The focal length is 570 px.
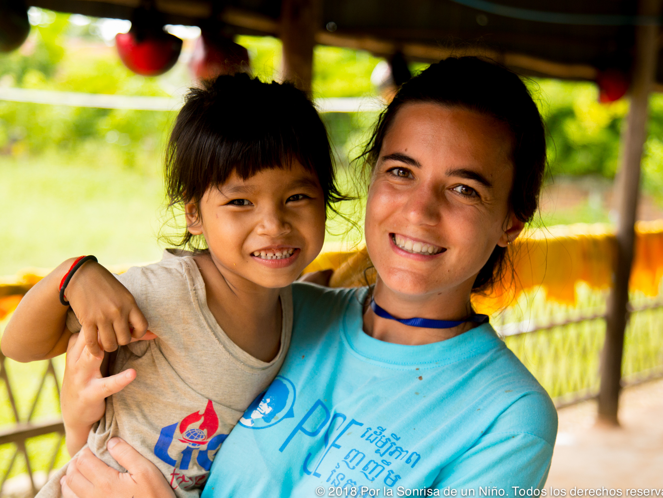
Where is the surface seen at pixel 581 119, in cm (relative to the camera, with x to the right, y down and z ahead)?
(510, -264, 1184)

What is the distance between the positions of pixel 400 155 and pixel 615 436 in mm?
3599

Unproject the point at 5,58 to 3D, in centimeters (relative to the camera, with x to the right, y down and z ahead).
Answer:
(-568, -331, 987)

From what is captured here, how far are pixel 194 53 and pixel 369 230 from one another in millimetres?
1742

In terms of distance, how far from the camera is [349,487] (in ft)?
3.11

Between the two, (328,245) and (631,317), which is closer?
(328,245)

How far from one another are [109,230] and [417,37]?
24.4 feet

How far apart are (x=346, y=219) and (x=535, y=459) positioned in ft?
2.39

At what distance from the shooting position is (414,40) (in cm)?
317

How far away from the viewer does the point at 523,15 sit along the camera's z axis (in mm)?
3479

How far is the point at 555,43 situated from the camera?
3.60 m

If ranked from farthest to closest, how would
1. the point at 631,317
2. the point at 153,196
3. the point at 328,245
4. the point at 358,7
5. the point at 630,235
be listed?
the point at 153,196 → the point at 631,317 → the point at 630,235 → the point at 358,7 → the point at 328,245

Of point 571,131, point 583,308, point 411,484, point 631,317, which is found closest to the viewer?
point 411,484

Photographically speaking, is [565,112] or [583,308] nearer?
[583,308]

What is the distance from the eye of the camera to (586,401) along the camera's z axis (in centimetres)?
407

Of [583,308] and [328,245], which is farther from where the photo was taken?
[583,308]

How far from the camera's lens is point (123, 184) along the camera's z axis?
33.4ft

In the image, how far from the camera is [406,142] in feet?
3.60

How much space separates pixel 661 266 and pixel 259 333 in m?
3.64

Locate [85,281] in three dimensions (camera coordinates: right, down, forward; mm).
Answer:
(-393, 51, 909)

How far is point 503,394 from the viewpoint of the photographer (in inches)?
38.0

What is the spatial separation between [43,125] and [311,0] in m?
9.46

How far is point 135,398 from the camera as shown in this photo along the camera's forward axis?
1081 mm
